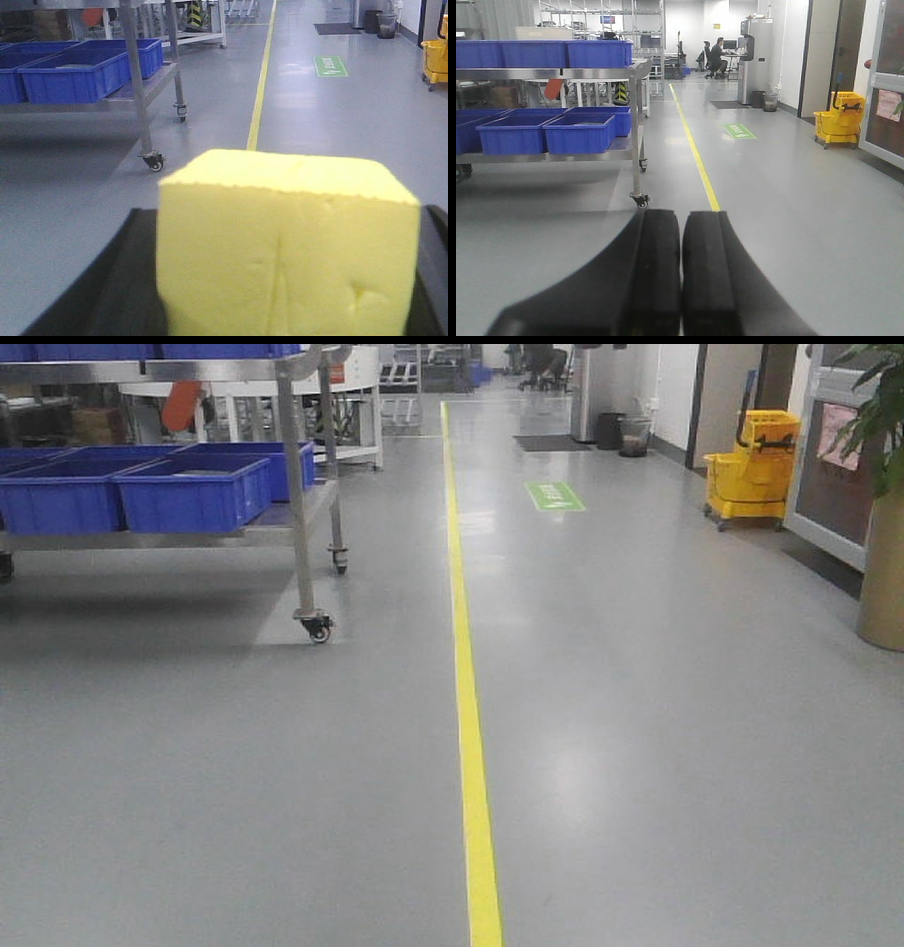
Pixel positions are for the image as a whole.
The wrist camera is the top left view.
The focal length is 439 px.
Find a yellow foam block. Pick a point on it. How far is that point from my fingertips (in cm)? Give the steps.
Where the fingertips would meet: at (283, 226), depth ≈ 12.0 cm
Yellow foam block: at (289, 252), depth ≈ 8.6 cm
Ahead = object depth - fingertip depth = 8.6 - 12.0 = -3.4 cm
Right of the fingertips ≈ 0.1 cm
Down from the fingertips ≈ -0.4 cm
Straight-line distance = √(ahead² + right² + down²) = √((-3.4)² + 0.1² + (-0.4)²) = 3.4 cm
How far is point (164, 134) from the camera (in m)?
2.64
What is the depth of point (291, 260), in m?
0.09
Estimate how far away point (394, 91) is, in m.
3.28
